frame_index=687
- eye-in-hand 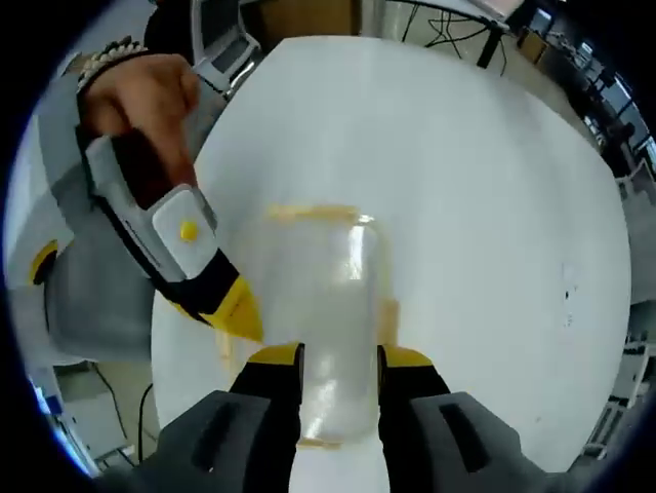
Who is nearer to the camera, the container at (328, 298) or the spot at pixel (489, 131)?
container at (328, 298)

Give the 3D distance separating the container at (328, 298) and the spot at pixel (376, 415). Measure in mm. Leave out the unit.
139

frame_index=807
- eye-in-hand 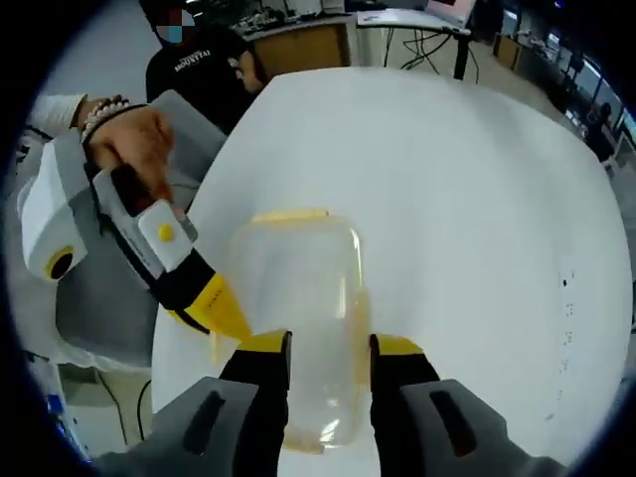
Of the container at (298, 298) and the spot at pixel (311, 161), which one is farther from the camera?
spot at pixel (311, 161)

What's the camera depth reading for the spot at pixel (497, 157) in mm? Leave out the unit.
237

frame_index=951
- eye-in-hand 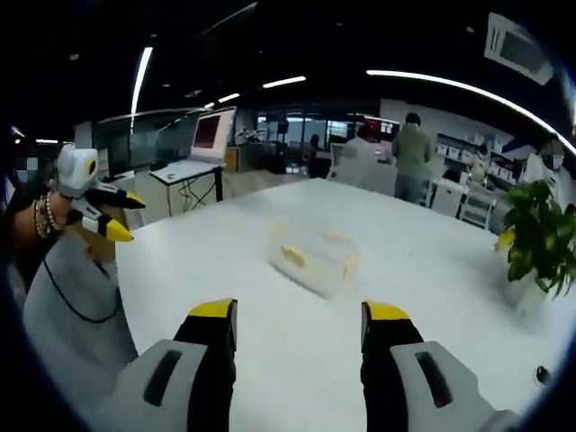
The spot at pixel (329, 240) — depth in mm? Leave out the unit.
518

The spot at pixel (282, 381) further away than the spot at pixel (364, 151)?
No.

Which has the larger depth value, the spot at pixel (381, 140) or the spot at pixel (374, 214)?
spot at pixel (381, 140)

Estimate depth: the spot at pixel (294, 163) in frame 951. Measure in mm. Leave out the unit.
5075

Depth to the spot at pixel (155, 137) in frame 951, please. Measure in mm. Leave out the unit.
3882

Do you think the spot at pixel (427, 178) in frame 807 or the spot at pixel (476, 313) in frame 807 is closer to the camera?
spot at pixel (476, 313) in frame 807

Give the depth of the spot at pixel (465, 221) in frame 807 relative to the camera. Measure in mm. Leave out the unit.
210

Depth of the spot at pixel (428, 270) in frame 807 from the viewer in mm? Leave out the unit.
198

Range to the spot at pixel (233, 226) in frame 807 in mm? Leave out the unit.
257

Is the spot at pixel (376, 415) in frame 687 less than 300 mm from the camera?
Yes.

